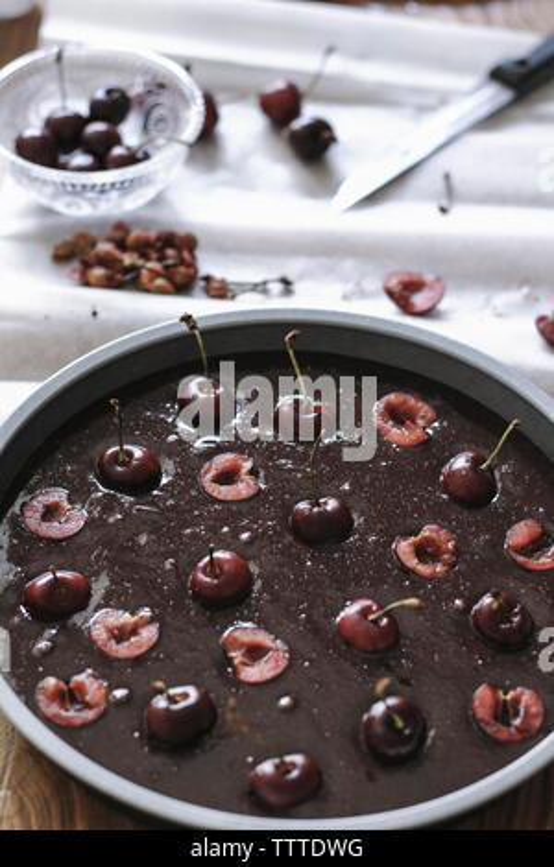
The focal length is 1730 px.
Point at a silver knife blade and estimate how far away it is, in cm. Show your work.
Pixel: (425, 141)
Edge pixels: (333, 205), (510, 87)
Span in pixels = √((510 - 333)² + (205 - 87)²) = 213 px
Real span ≈ 9.5 cm
Depth = focal length · real span / span in pixels = 1730 · 9.5 / 213 = 77.2 cm
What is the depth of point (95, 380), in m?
0.61
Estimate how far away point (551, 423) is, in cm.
59.1
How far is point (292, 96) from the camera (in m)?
0.77
